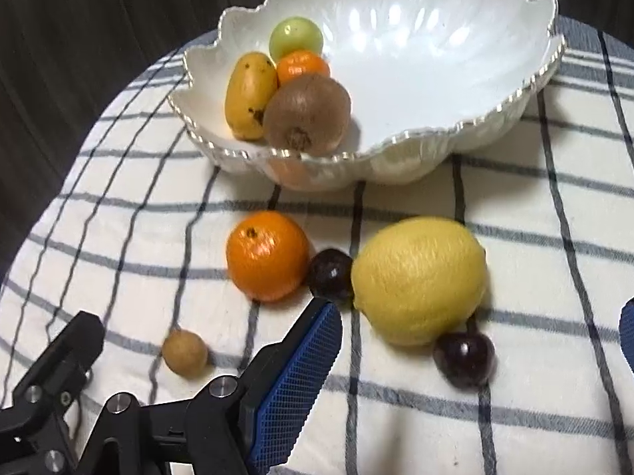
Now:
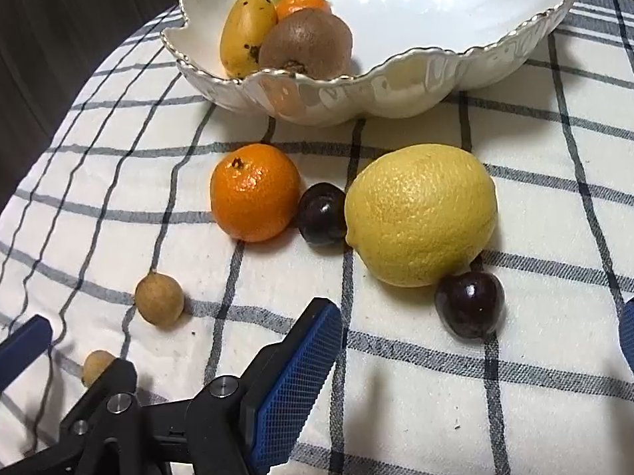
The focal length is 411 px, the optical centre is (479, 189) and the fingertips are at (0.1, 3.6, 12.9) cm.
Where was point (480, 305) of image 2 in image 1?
[473, 362]
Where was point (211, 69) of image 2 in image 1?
[218, 131]
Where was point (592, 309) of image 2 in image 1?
[574, 358]
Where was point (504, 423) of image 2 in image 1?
[496, 459]
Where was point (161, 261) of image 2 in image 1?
[182, 315]
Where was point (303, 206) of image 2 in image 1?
[313, 269]
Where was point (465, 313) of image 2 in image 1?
[460, 367]
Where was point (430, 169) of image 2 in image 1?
[426, 247]
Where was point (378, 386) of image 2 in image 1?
[386, 427]
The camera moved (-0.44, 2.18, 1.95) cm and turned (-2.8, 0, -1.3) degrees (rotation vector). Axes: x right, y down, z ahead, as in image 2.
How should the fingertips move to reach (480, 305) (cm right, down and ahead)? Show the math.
In image 1: (473, 362)
Lens distortion: too large to triangulate
Estimated depth ≈ 14.5 cm
Right of the camera = (x − centre x) × depth / focal length = (480 − 479) × 14.5 / 411 = 0.0 cm
Down from the camera = (y − centre y) × depth / focal length = (305 − 189) × 14.5 / 411 = 4.1 cm
From the fingertips = (right, down, depth) − fingertips = (0.0, 4.1, 14.5) − (0.1, 3.6, 12.9) = (-0.1, 0.5, 1.6) cm
Between the fingers? maybe
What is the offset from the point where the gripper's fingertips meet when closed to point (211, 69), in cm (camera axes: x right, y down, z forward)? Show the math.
In image 1: (218, 131)
Lens distortion: too large to triangulate
Estimated depth ≈ 21.9 cm
Right of the camera ≈ -17.5 cm
Down from the camera ≈ -7.8 cm
From the fingertips = (right, down, depth) − fingertips = (-17.5, -7.8, 21.9) − (0.1, 3.6, 12.9) = (-17.6, -11.4, 9.0) cm
Between the fingers? no
